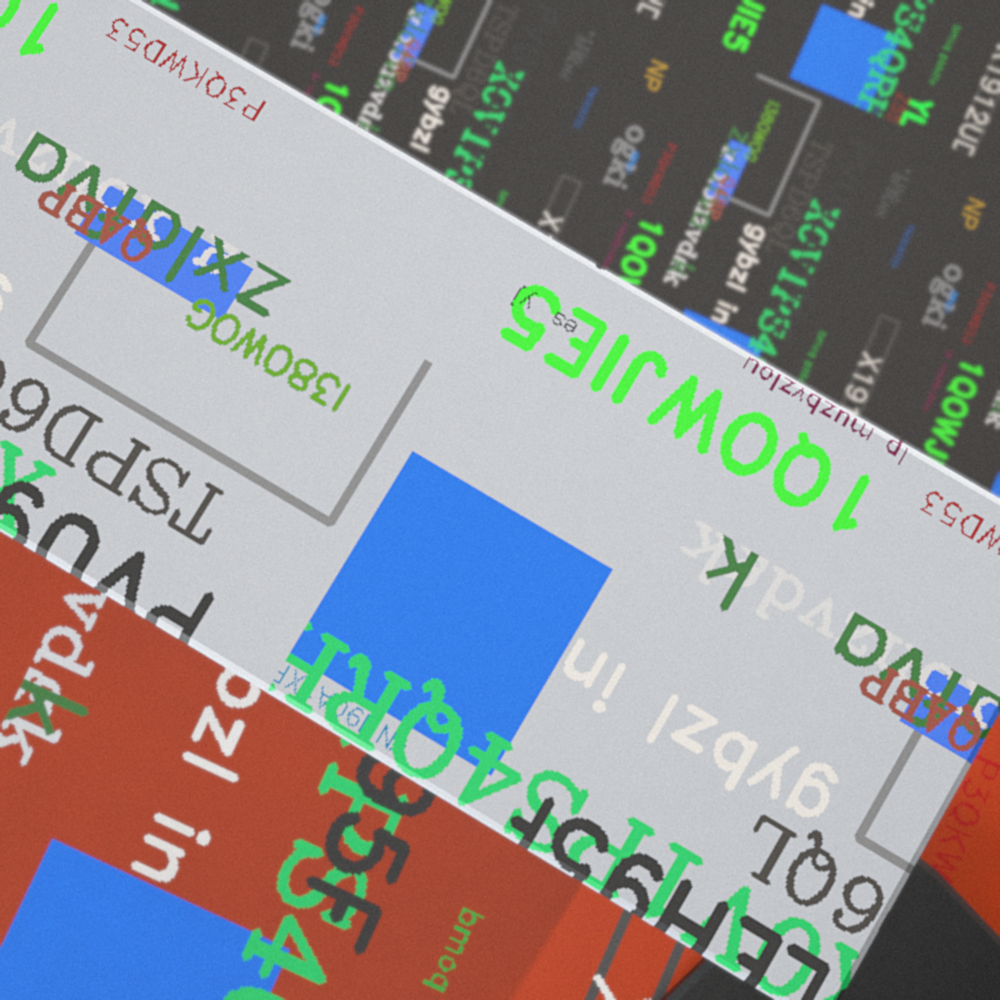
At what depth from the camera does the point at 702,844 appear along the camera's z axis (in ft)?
0.579

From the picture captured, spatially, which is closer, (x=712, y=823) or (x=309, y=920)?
(x=712, y=823)

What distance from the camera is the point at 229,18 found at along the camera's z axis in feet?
4.022

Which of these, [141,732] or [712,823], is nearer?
[712,823]

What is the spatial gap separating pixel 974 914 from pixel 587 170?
2.698 ft

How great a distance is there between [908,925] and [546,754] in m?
0.318

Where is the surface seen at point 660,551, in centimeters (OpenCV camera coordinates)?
(1.6, 0.5, 18.0)

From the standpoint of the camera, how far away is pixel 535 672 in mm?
178

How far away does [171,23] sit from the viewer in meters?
0.187

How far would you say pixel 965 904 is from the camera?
467 millimetres

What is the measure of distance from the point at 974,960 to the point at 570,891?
109 millimetres

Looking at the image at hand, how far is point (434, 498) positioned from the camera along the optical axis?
0.592 ft

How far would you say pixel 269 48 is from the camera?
1.223 metres

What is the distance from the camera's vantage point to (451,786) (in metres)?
0.177

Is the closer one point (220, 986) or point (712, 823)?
point (712, 823)

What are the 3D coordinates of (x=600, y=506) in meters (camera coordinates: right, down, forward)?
(0.010, 0.001, 0.180)

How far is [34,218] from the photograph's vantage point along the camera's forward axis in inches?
7.24

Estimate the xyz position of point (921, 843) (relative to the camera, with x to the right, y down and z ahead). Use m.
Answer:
(0.043, 0.035, 0.177)

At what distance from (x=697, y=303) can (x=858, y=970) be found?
30.85 inches

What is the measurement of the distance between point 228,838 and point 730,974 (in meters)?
0.140

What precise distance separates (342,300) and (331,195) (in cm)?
1.1
